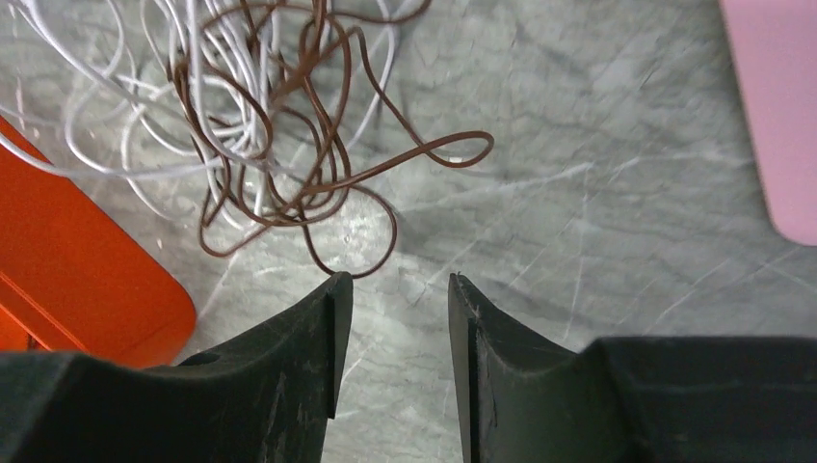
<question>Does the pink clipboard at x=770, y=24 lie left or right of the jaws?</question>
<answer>right</answer>
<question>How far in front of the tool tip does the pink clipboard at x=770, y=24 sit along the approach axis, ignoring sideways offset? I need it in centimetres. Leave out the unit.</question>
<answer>3.7</answer>
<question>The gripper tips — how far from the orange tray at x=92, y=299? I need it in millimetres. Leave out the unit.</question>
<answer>137</answer>
